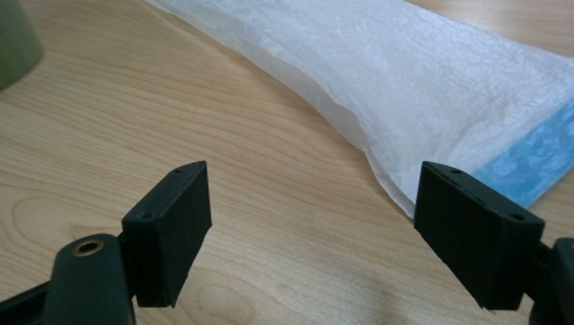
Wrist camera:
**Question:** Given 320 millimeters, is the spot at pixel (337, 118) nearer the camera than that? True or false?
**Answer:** true

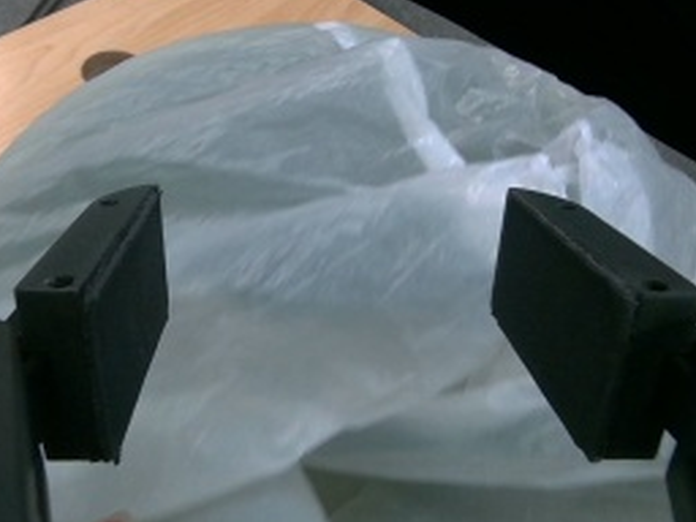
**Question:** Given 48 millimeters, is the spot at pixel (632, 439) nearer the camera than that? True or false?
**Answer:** false

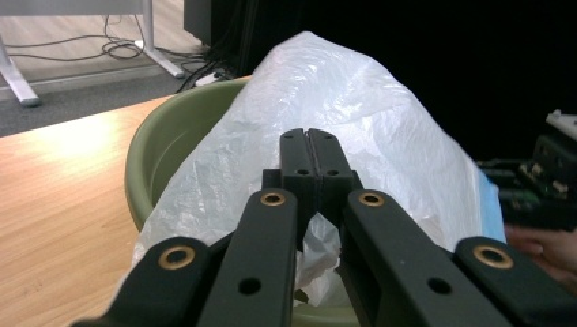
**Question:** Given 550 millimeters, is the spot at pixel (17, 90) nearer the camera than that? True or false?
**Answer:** false

